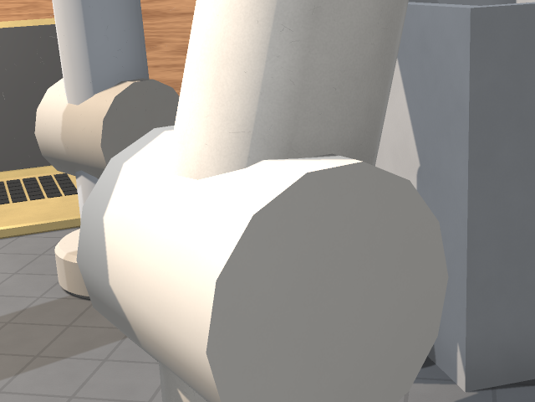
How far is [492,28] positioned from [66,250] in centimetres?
38.8

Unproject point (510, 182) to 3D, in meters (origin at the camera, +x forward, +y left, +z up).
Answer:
(0.460, -0.135, 0.010)

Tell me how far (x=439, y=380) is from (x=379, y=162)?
0.512ft

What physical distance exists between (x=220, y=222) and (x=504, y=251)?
0.849 ft

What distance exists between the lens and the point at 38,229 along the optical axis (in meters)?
0.836

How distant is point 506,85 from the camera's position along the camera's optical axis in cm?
44.5

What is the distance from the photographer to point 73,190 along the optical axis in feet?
3.114

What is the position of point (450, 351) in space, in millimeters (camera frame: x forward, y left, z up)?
(500, -110, -91)

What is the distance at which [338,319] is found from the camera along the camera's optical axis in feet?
0.907

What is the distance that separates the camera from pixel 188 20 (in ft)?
3.859

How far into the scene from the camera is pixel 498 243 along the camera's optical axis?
1.534 ft

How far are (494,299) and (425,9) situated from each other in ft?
0.563

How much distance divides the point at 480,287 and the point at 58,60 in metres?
0.756

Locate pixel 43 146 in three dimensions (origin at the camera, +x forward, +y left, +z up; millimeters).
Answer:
(674, 182, 44)

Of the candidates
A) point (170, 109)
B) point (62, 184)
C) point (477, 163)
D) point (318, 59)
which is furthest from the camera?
point (62, 184)

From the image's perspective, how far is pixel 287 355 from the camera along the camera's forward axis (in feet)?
0.878

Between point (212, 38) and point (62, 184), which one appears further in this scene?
point (62, 184)

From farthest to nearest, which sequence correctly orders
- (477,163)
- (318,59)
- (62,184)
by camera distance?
(62,184) > (477,163) > (318,59)

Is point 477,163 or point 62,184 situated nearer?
point 477,163

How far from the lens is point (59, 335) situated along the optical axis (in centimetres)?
59.5

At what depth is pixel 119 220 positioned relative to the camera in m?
0.307

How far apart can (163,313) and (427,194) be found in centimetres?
27.0
